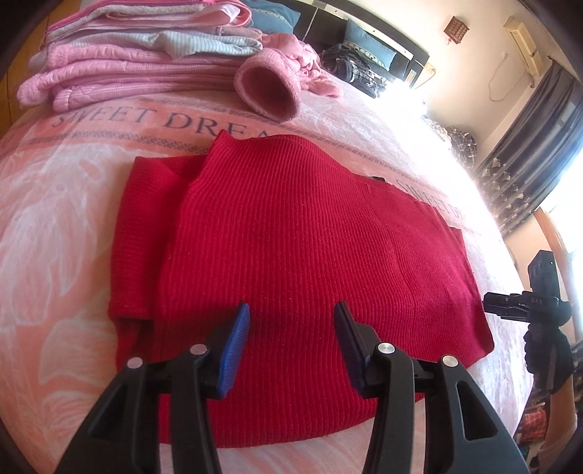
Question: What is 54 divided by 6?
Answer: It's 9

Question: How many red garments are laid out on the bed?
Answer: Just one

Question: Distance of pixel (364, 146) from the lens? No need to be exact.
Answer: 390 mm

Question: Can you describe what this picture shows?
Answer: A red knitted garment lies partly folded on a bed with a pale pink sheet, with a pile of folded pink and light blue fabric behind it and dark gripper fingers reaching in from the bottom.

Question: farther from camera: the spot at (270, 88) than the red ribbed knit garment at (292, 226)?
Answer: Yes

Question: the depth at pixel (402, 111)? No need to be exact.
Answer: 1048 mm

